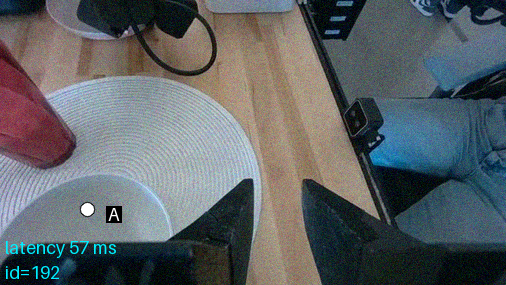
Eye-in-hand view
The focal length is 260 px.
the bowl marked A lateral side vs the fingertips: Left.
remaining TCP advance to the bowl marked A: 0.158 m.
